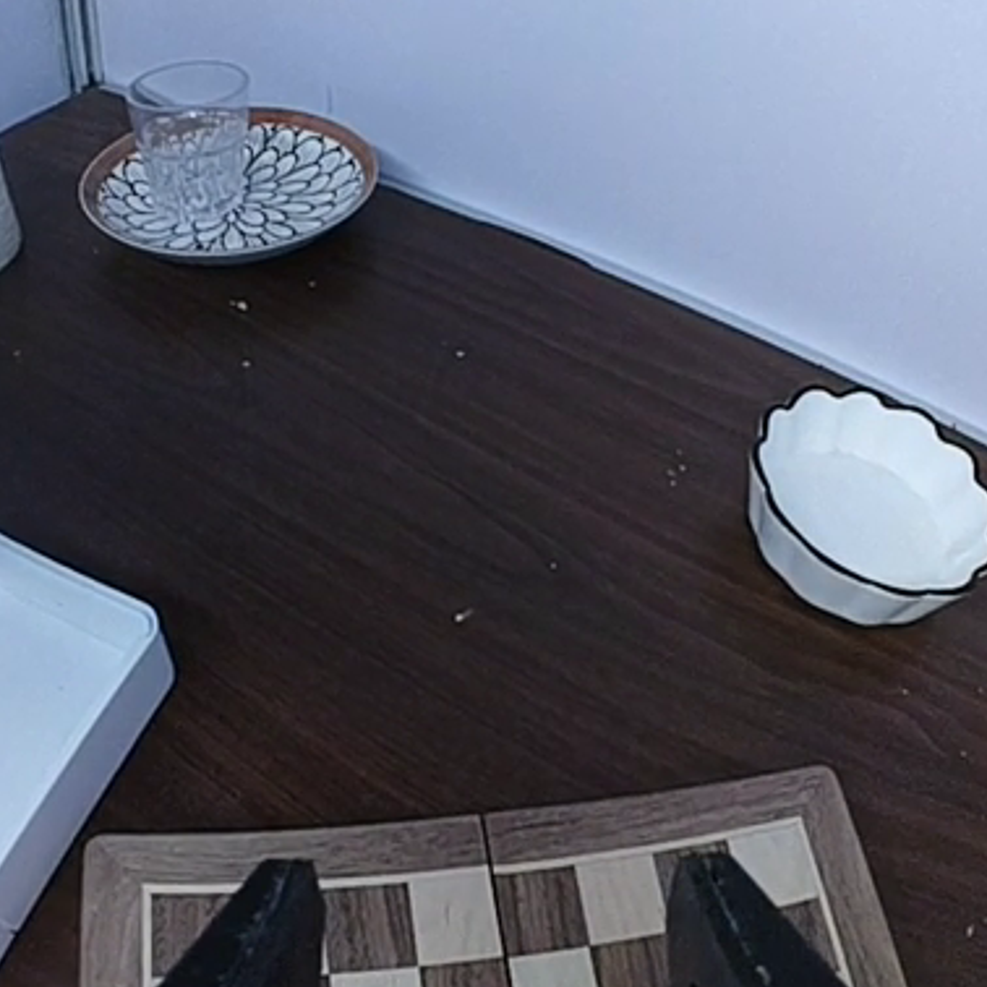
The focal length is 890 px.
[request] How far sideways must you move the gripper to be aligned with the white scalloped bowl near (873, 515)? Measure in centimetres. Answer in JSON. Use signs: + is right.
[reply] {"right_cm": 20.8}
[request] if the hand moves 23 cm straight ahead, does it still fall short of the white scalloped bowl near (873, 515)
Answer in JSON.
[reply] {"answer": true}
